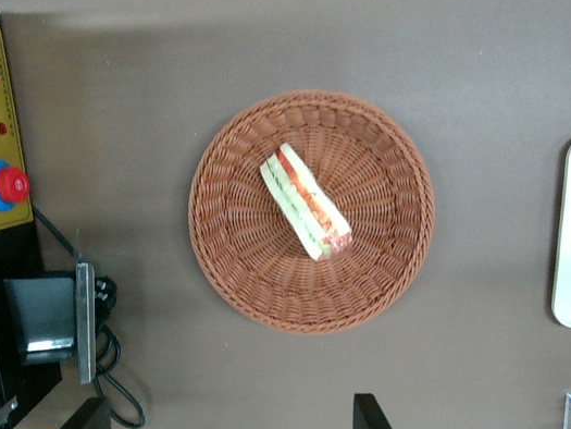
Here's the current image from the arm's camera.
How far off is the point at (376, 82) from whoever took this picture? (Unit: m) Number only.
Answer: 0.54
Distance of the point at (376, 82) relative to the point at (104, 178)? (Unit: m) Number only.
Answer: 0.37
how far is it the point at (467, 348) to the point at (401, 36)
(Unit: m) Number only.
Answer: 0.43
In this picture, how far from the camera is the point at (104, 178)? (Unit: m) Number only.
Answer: 0.56
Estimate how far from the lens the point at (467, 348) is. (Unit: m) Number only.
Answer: 0.58
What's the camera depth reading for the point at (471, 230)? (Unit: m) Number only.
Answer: 0.56
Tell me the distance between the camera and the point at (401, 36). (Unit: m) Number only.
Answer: 0.53
